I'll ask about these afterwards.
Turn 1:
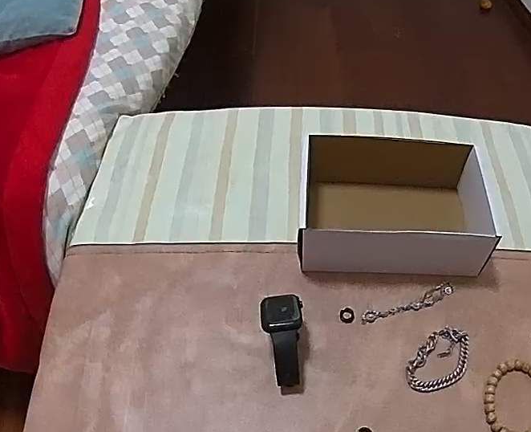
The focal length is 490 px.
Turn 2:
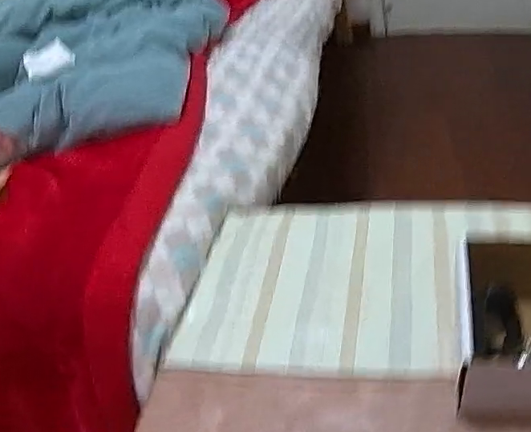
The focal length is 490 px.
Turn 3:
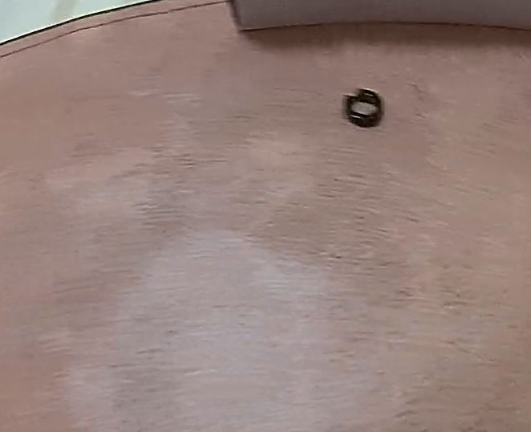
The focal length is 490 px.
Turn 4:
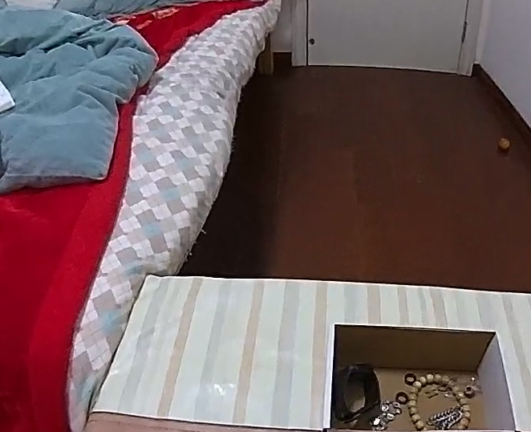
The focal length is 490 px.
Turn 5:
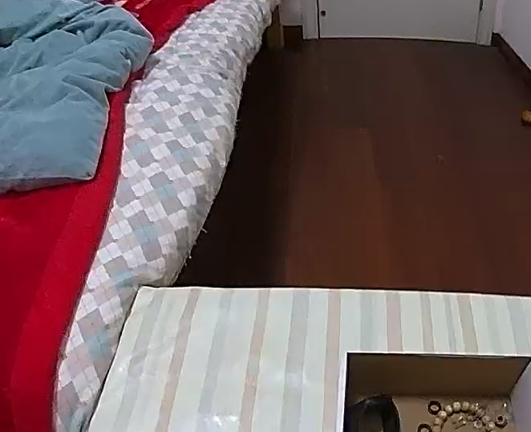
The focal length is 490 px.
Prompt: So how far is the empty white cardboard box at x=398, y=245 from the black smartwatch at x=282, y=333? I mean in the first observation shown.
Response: About 0.132 metres.

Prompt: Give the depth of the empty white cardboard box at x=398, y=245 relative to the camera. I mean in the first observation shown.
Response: About 0.431 metres.

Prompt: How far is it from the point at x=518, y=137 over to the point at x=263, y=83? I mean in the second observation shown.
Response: About 0.969 metres.

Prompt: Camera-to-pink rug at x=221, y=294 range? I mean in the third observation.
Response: About 0.139 metres.

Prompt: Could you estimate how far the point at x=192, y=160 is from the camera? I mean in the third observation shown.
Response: About 0.162 metres.

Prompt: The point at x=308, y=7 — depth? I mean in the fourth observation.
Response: About 2.297 metres.

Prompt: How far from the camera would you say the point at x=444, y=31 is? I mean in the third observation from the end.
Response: About 0.180 metres.

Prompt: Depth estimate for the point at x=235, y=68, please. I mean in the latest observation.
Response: About 1.120 metres.

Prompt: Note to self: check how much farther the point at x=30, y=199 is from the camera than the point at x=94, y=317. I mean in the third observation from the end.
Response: About 0.024 metres.

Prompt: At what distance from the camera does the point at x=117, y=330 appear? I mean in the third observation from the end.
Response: About 0.138 metres.

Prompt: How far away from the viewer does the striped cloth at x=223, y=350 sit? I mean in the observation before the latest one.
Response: About 0.548 metres.

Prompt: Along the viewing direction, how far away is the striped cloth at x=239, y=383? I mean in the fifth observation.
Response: About 0.472 metres.

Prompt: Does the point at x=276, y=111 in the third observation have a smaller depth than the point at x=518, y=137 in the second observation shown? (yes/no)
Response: Yes.

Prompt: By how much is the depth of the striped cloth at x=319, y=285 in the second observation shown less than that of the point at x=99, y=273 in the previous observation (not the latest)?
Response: 0.152 metres.

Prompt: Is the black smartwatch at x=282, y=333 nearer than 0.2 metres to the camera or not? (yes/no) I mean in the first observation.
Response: No.

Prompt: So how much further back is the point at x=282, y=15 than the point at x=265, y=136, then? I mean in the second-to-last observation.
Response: About 0.452 metres.

